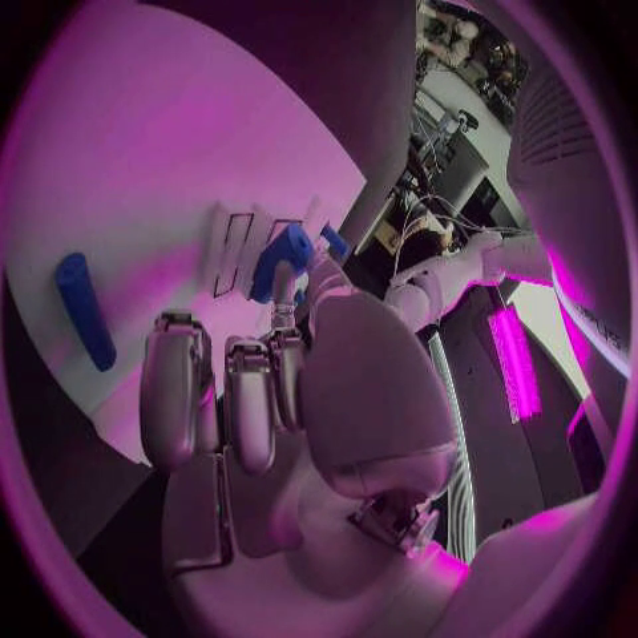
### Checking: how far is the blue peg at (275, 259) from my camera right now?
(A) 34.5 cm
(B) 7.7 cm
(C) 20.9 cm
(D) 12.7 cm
(D) 12.7 cm

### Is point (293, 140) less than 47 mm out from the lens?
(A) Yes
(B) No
(B) No

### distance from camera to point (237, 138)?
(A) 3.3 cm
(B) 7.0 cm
(B) 7.0 cm

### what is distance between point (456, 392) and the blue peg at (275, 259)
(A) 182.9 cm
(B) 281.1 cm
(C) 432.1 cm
(B) 281.1 cm

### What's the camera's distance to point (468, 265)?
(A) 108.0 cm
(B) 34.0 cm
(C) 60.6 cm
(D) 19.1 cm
(B) 34.0 cm

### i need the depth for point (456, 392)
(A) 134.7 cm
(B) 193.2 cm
(B) 193.2 cm

